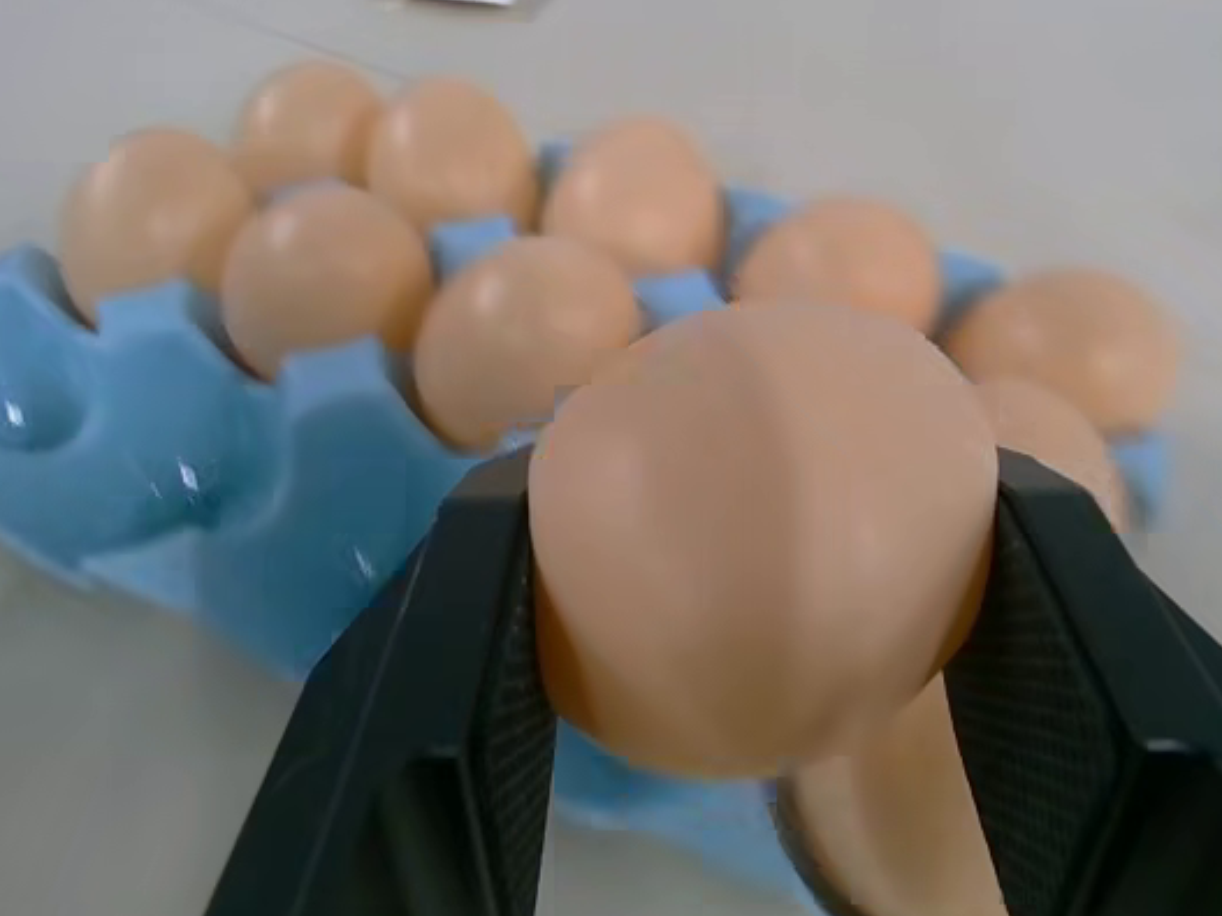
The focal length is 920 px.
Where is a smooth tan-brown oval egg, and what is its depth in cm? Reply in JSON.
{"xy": [761, 492], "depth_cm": 7.1}
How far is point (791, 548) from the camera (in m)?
0.070
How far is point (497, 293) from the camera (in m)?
0.167
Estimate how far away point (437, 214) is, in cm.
20.4
